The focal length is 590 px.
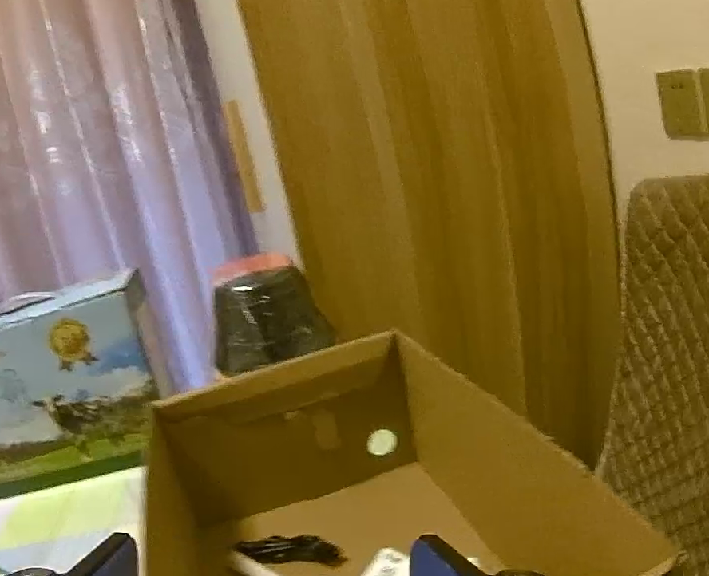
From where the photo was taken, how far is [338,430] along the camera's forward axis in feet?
1.629

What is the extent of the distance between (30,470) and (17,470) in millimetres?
17

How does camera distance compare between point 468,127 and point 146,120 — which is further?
point 146,120

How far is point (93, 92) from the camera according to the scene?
4.581ft

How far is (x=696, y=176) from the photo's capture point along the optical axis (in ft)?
2.147

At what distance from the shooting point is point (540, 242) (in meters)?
0.871

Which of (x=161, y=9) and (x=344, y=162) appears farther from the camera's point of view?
(x=161, y=9)

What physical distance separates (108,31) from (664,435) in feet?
4.929

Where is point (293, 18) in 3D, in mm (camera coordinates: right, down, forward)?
(-68, -355, 723)

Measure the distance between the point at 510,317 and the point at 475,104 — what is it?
31.6cm

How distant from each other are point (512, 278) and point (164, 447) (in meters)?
0.591

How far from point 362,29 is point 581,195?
405 millimetres

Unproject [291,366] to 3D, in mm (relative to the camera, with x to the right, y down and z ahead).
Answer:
(-50, 63, 473)

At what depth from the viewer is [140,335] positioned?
23.31 inches

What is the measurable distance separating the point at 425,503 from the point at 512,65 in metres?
0.627

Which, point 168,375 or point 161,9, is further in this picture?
point 161,9

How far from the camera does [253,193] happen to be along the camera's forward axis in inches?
44.79

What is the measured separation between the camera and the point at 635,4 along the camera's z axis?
2.293 feet

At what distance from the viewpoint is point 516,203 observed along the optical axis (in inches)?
33.37

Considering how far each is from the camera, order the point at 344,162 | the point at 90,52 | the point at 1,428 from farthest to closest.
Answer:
the point at 90,52 → the point at 344,162 → the point at 1,428

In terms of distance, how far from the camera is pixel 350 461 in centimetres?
50.8

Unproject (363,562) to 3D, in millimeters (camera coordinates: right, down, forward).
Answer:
(11, 204, 414)

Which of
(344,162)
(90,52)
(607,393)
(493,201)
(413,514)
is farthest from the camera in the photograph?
(90,52)
